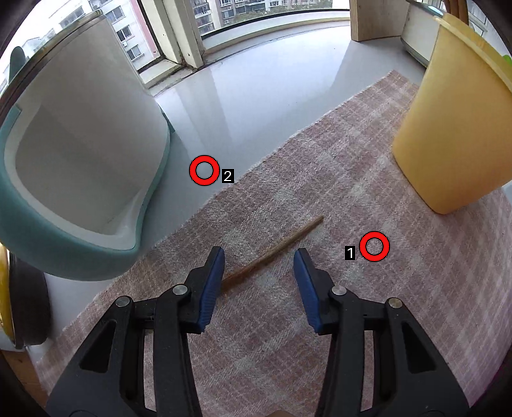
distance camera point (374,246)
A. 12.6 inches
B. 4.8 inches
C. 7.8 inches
B
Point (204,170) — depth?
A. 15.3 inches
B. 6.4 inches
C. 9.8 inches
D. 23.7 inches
B
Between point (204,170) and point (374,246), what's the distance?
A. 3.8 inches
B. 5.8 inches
B
